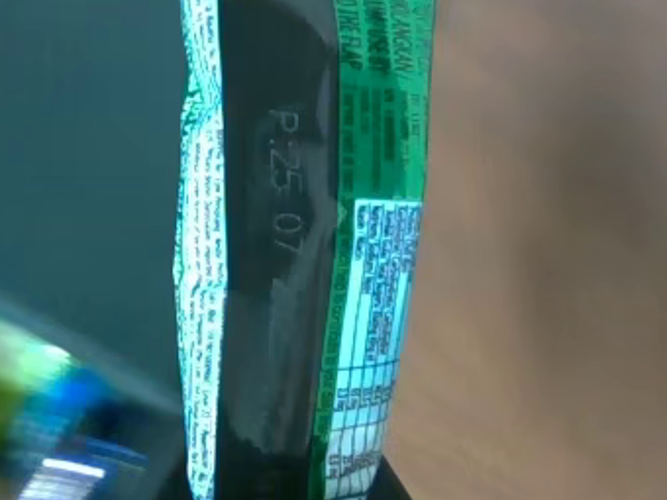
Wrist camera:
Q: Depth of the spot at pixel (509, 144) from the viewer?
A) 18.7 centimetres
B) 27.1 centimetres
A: B
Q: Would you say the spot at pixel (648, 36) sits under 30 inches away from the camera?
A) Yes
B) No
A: A
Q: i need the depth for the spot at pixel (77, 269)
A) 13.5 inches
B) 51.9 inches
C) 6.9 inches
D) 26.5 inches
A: C
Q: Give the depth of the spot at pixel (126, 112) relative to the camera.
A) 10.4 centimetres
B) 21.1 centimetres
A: B
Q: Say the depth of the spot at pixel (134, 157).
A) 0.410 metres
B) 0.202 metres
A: B
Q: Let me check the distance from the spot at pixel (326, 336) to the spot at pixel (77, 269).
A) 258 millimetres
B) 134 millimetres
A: B
